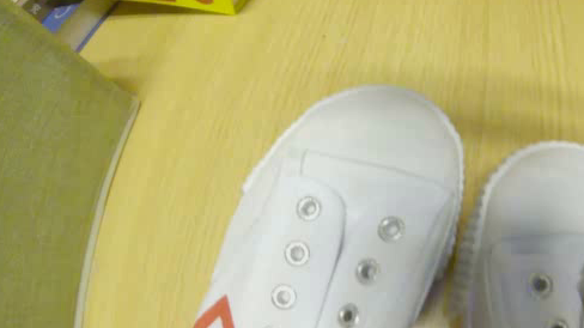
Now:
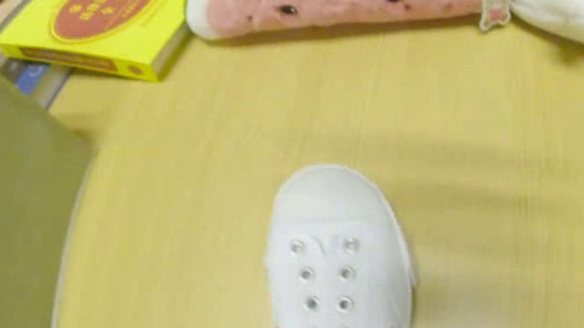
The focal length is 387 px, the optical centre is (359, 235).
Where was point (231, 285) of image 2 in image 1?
out of view
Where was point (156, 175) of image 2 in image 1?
[237, 141]
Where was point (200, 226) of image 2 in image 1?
hidden
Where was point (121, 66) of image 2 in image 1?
out of view
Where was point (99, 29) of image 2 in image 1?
out of view
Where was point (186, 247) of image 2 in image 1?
hidden
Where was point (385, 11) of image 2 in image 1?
out of view
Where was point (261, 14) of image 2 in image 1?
out of view
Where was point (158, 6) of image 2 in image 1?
out of view
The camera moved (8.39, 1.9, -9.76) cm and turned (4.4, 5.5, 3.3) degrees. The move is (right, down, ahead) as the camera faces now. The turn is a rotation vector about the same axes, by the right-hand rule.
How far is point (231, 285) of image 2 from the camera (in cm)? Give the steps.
Match in image 1: out of view, so can't triangulate
Depth: about 25.6 cm
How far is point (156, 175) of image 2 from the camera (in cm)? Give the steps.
Match in image 1: (237, 141)
Lens distortion: too large to triangulate
Depth: about 29.1 cm
